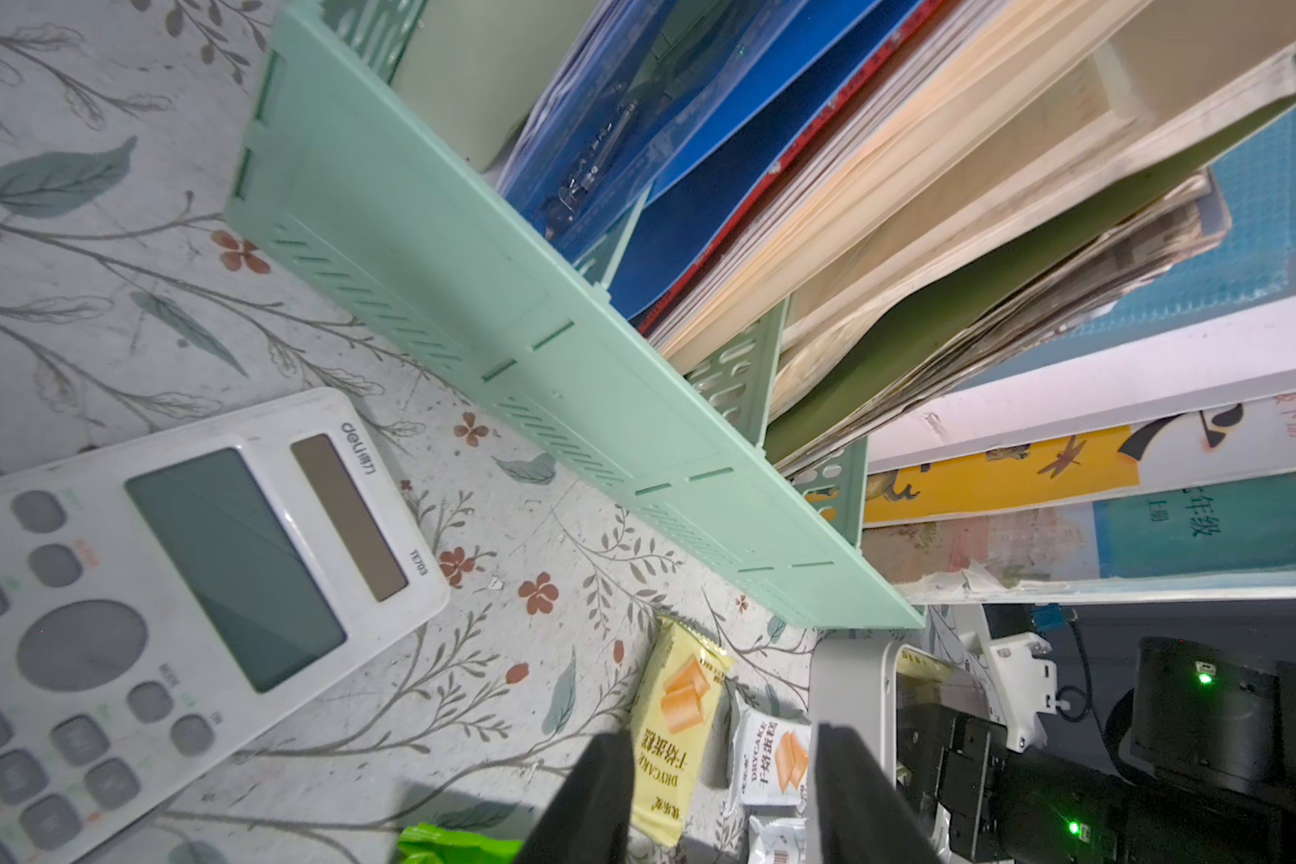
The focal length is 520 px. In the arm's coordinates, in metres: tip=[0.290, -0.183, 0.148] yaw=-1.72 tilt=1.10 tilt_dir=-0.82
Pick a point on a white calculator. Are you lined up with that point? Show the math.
White calculator: pixel (180, 607)
Where the gripper would land, going straight down: (414, 701)
Offset right in the picture ≈ -0.064 m
Offset up in the picture ≈ 0.027 m
Picture right, in the arm's axes = (cos(yaw), sin(yaw)) = (cos(-1.72), sin(-1.72)) = (-0.149, -0.989)
Picture up, in the arm's axes = (-sin(yaw), cos(yaw)) = (0.989, -0.149)
Move = offset right × picture right + offset up × picture up = -0.064 × (-0.149, -0.989) + 0.027 × (0.989, -0.149) = (0.036, 0.059) m
New position = tip + move = (0.290, -0.183) + (0.036, 0.059) = (0.326, -0.124) m
Distance to move = √(0.036² + 0.059²) = 0.069 m
Lined up (within 0.02 m)? 0.069 ≥ 0.02, so no
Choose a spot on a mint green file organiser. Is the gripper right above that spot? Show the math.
Mint green file organiser: pixel (498, 304)
Where the gripper would land, going straight down: (414, 701)
Offset right in the picture ≈ -0.017 m, ignoring height (the point only appears right of the landing spot because of the viewpoint)
Offset up in the picture ≈ 0.112 m
Picture right, in the arm's axes = (cos(yaw), sin(yaw)) = (cos(-1.72), sin(-1.72)) = (-0.149, -0.989)
Picture up, in the arm's axes = (-sin(yaw), cos(yaw)) = (0.989, -0.149)
Move = offset right × picture right + offset up × picture up = -0.017 × (-0.149, -0.989) + 0.112 × (0.989, -0.149) = (0.113, 0.000) m
New position = tip + move = (0.290, -0.183) + (0.113, 0.000) = (0.403, -0.183) m
Distance to move = √(0.113² + 0.000²) = 0.113 m
Lined up (within 0.02 m)? 0.113 ≥ 0.02, so no
